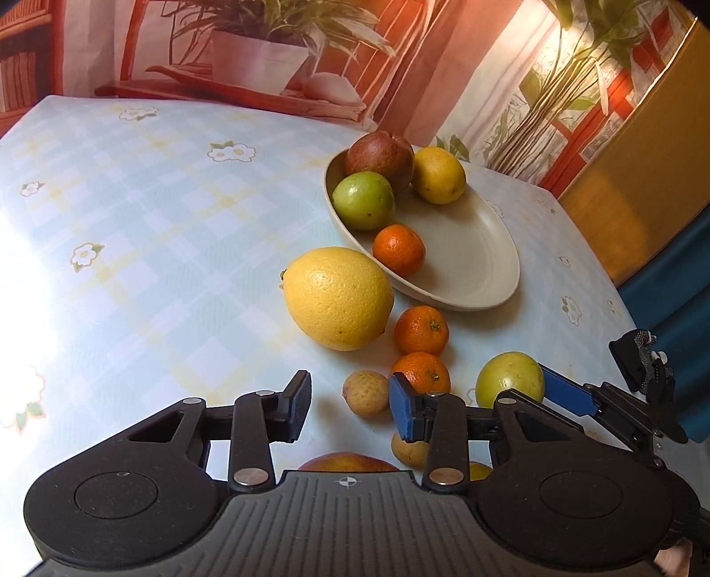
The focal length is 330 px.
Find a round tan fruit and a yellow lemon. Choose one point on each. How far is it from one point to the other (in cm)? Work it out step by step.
Round tan fruit: pixel (366, 389), depth ≈ 16.6 cm
Yellow lemon: pixel (338, 295), depth ≈ 16.2 cm
Offset across the image ≈ 5.0 cm
Depth offset = 16.6 - 16.2 = 0.4 cm
Distance = sqrt(offset across the image^2 + depth offset^2) = sqrt(5.0^2 + 0.4^2) = 5.0 cm
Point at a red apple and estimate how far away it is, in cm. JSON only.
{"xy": [383, 153], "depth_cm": 24.9}
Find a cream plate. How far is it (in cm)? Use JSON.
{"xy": [471, 265], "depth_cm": 29.1}
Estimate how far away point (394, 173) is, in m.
0.26
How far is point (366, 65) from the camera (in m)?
0.39
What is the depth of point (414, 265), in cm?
22.9
